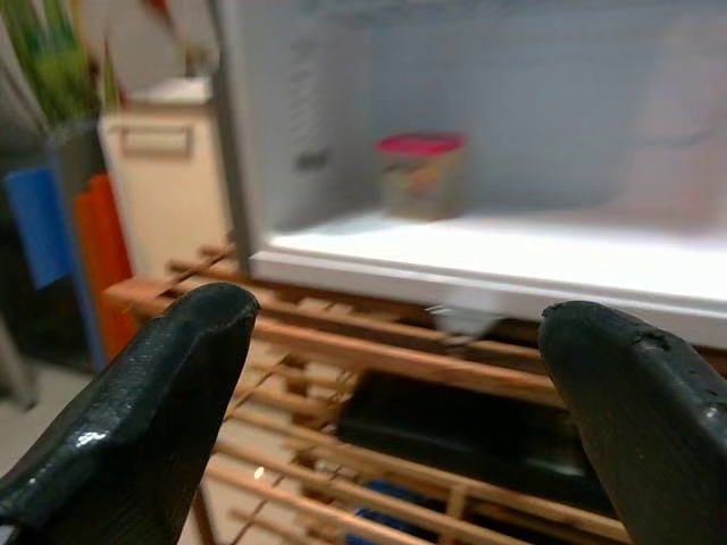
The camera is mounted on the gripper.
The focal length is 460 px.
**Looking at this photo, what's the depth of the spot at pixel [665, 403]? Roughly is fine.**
6 centimetres.

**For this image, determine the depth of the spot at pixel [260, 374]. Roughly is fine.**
63 centimetres.

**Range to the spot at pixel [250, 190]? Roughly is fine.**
37 centimetres.

